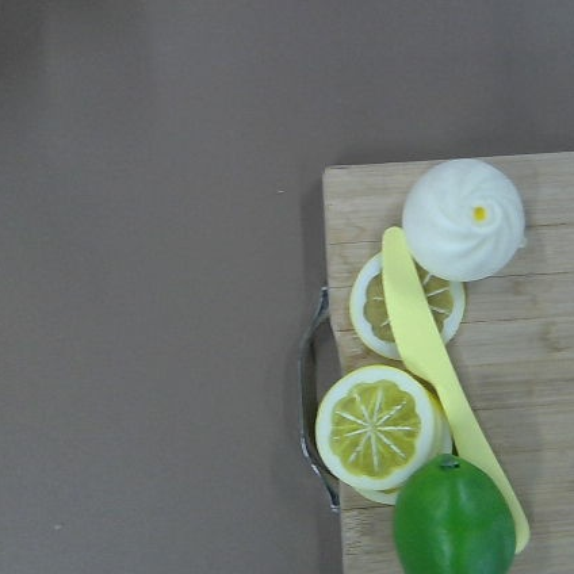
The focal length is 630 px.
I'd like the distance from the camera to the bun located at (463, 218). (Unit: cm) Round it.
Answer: About 29 cm.
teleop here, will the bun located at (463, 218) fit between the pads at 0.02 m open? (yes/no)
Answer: No.
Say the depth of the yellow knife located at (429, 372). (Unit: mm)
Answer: About 314 mm.
